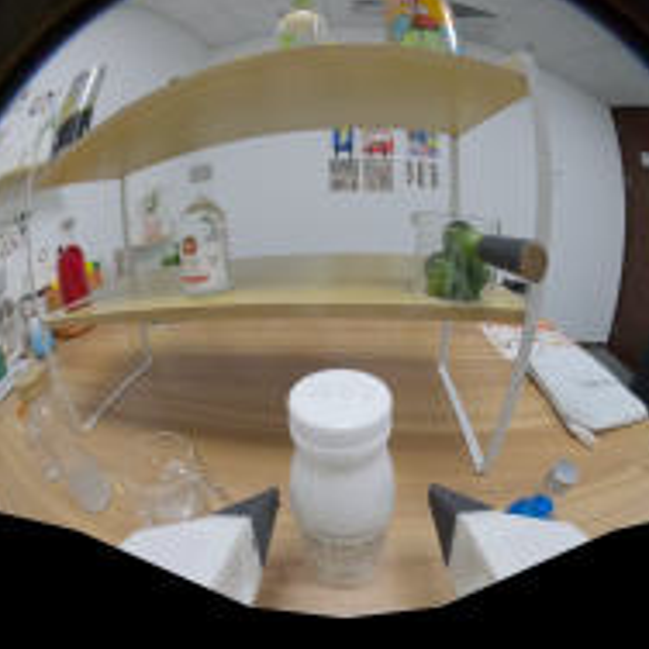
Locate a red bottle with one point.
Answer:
[74,277]

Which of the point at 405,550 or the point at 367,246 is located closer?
the point at 405,550

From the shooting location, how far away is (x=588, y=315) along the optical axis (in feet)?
6.229

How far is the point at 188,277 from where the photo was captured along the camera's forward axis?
20.4 centimetres

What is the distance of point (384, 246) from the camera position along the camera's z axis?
1.957 m

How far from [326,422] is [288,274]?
0.632ft

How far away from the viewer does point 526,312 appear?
16.4 centimetres

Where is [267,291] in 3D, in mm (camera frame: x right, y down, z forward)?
(-40, -24, 211)

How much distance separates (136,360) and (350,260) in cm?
42.3

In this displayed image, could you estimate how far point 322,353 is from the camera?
46.8 centimetres

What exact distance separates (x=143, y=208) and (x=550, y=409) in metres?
1.760

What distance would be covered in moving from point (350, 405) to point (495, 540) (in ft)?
0.219

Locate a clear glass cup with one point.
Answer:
[170,474]

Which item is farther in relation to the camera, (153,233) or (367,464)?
(153,233)

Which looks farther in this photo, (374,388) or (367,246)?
(367,246)

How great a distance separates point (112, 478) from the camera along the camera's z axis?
0.729ft

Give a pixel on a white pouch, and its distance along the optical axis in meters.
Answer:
(581,384), 0.298 meters

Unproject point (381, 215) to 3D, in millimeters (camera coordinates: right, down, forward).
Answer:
(364, -723, 1879)

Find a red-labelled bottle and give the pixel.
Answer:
[201, 246]

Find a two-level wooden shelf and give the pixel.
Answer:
[305, 88]

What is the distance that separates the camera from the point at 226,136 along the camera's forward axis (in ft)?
0.951

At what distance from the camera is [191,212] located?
18.9cm

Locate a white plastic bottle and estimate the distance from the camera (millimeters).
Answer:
(340,474), 95 millimeters
